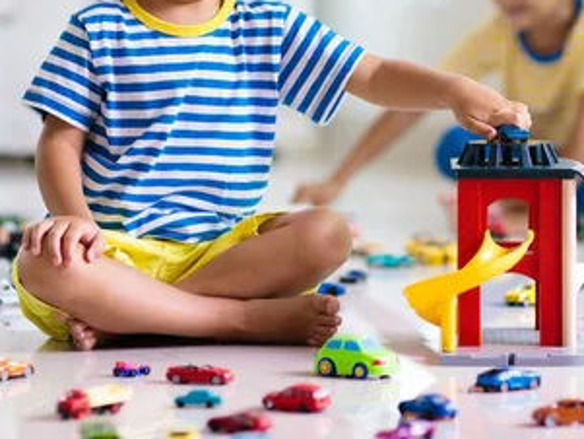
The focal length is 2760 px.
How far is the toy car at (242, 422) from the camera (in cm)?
266.8
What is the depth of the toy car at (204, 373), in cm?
288.9
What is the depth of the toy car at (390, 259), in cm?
379.7
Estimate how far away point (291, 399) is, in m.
2.763
